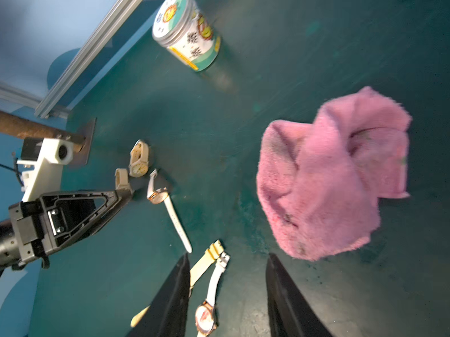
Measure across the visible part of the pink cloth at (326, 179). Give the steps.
Physical span ≈ 13.3 cm
Edge pixels: (261, 204), (407, 150)
Apparent span = sqrt((407 - 261)^2 + (204 - 150)^2) = 156 px
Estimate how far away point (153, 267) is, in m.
0.318
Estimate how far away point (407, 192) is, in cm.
16.4
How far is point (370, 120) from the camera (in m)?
0.166
